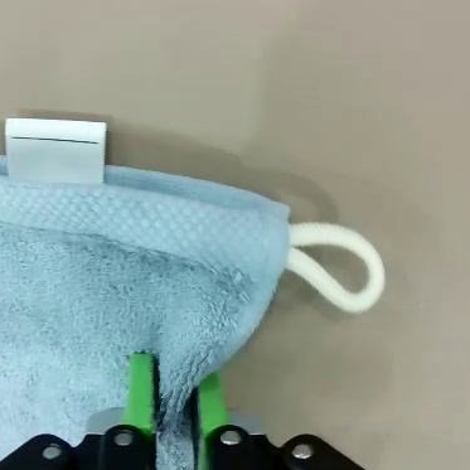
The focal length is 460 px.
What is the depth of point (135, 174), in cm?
12.7
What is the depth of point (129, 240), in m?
0.12
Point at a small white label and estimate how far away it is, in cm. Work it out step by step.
Location: (49, 150)
Edge pixels: (54, 181), (56, 119)
Span in pixels = sqrt((56 - 54)^2 + (181 - 119)^2) = 62 px
Real span ≈ 1.8 cm
Distance from the camera = focal length * real span / span in pixels = 460 * 1.8 / 62 = 13.4 cm
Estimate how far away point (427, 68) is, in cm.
10.8
